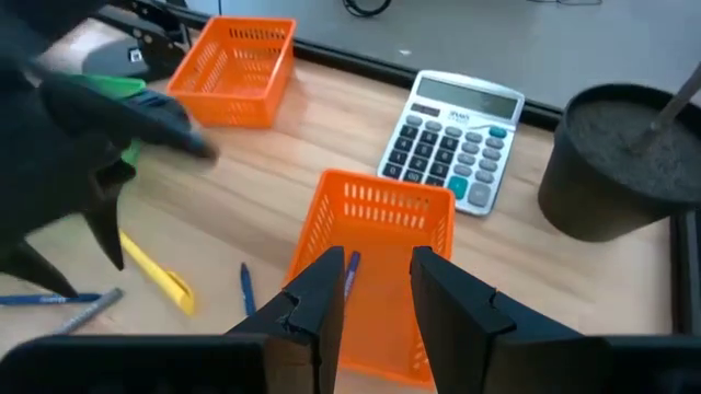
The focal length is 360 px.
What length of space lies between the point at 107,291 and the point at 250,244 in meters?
0.13

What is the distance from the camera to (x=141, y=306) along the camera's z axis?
0.30 meters

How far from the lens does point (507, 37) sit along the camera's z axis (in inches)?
72.77

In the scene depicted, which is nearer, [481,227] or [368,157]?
[481,227]

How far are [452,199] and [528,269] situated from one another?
10.1 cm

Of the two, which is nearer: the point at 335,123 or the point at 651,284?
the point at 651,284

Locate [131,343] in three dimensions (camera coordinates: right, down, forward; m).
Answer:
(-0.021, 0.014, 0.034)

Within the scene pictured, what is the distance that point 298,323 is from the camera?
6.1cm

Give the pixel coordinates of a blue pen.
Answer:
[351,268]

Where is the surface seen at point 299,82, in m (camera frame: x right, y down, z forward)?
(-0.064, -0.155, 0.467)

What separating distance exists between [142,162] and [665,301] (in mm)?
522

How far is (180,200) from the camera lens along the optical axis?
0.37 m

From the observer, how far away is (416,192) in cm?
30.0

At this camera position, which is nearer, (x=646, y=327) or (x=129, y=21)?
(x=646, y=327)

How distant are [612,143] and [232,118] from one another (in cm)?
36.9

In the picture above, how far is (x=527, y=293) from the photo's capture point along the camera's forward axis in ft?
0.99

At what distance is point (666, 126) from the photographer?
10.82 inches

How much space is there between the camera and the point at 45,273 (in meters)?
0.21
